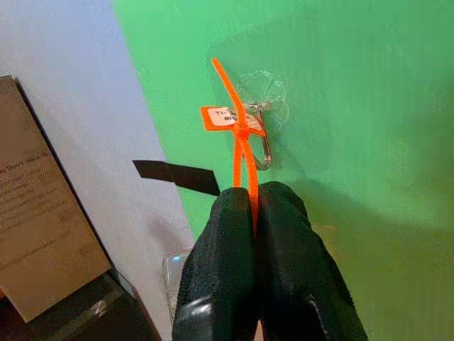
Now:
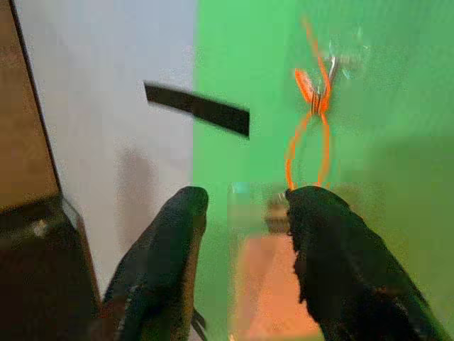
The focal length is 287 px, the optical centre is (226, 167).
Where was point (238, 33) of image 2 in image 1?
[179, 101]
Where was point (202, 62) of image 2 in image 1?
[163, 133]
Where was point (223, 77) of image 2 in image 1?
[183, 143]
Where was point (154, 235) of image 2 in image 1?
on the gripper
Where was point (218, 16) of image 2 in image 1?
[160, 91]
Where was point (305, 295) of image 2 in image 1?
on the gripper
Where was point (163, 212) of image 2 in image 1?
on the gripper
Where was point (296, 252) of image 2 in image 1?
on the gripper
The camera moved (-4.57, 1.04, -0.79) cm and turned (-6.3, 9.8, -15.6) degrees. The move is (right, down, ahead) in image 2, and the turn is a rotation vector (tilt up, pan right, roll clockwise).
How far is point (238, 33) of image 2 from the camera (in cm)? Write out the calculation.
Match in image 1: (179, 101)
Lens distortion: small
With the camera's turn undone = (179, 101) rotated by (6.3, -9.8, 15.6) degrees = (150, 46)
Parallax in x = 150 - 238 = -88 px
Pixels from centre = 150 - 226 = -76 px
Depth = (focal length * move right - pixels from centre * move ahead) / parallax = (287 * (-4.57) - (-76) * (-0.79)) / (-88) = (-1311.59 - 60.04) / (-88) = -1371.63 / (-88) = 15.6 cm
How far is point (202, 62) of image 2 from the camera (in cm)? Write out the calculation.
Match in image 1: (163, 133)
Lens distortion: small
With the camera's turn undone = (163, 133) rotated by (6.3, -9.8, 15.6) degrees = (125, 74)
Parallax in x = 125 - 202 = -77 px
Pixels from centre = 125 - 226 = -101 px
Depth = (focal length * move right - pixels from centre * move ahead) / parallax = (287 * (-4.57) - (-101) * (-0.79)) / (-77) = (-1311.59 - 79.79) / (-77) = -1391.38 / (-77) = 18.1 cm
